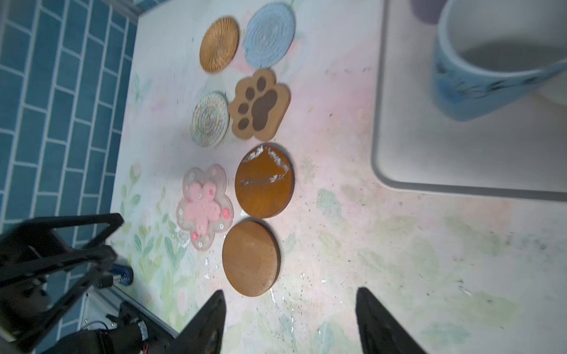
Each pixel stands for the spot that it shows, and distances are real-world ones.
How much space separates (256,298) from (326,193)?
19.5 centimetres

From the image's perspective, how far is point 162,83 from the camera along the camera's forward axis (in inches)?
19.70

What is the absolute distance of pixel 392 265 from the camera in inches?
9.31

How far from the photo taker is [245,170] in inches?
13.48

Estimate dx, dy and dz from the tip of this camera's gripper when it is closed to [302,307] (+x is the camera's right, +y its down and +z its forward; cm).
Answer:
(2.2, 11.2, 18.9)

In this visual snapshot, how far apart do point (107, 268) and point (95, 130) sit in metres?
0.61

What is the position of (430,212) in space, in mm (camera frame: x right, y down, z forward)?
(160, 28, 224)

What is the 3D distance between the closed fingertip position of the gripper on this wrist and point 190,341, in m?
0.04

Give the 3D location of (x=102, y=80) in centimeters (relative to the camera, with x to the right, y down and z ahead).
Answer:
(-53.7, -28.4, 57.7)

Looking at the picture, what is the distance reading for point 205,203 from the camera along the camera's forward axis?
1.285ft

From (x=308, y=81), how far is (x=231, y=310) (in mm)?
377

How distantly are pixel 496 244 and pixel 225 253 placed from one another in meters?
0.35

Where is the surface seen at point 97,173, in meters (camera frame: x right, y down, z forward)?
(-0.562, -0.032, 0.587)

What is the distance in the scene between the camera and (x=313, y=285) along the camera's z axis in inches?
10.98

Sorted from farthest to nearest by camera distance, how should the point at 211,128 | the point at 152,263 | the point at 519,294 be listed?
the point at 152,263, the point at 211,128, the point at 519,294

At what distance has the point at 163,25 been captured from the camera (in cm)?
52.5

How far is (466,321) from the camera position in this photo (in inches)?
7.94

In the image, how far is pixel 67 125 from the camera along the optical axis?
0.53 metres

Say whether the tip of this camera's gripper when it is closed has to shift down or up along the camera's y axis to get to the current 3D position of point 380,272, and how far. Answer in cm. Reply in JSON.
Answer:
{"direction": "down", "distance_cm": 4.9}

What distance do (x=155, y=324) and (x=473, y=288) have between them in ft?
1.78

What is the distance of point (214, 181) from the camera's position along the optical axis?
0.39 m

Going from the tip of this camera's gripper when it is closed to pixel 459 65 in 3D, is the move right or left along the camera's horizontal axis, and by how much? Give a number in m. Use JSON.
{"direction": "right", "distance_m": 0.122}

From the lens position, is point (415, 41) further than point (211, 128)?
No

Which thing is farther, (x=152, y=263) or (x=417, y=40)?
(x=152, y=263)

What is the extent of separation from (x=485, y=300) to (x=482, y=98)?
0.594ft

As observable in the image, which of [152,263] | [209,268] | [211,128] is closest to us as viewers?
[209,268]

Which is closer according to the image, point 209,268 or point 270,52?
point 270,52
